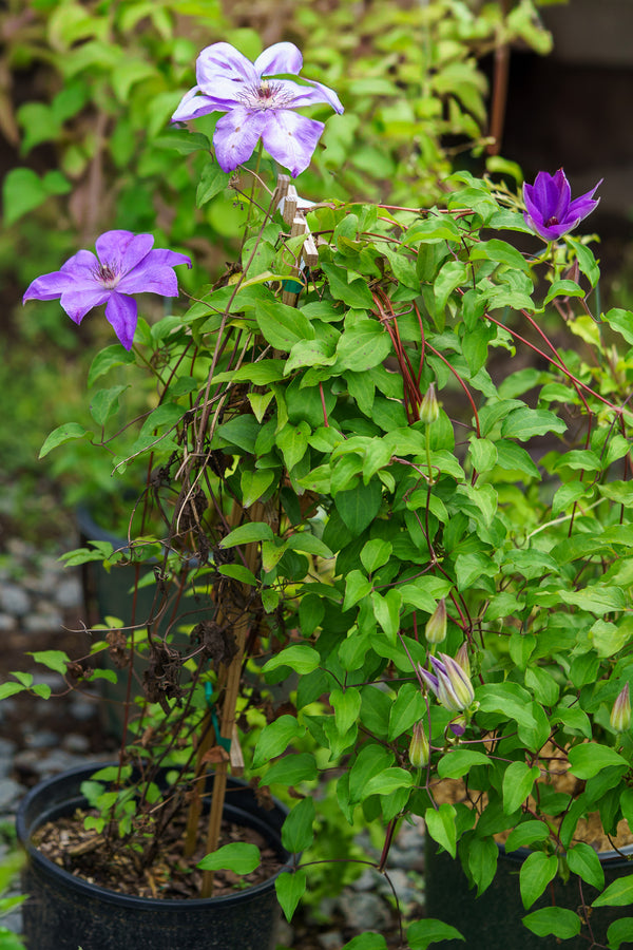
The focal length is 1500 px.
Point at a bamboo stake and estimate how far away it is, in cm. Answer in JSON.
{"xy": [229, 710], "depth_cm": 166.2}
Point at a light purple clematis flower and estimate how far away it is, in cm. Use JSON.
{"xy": [256, 105], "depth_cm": 146.1}
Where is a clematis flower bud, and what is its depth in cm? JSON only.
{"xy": [448, 683], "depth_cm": 140.0}
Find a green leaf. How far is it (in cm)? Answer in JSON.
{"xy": [531, 423], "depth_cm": 151.0}
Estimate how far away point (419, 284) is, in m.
1.480
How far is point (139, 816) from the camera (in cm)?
170.7
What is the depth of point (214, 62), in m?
1.466
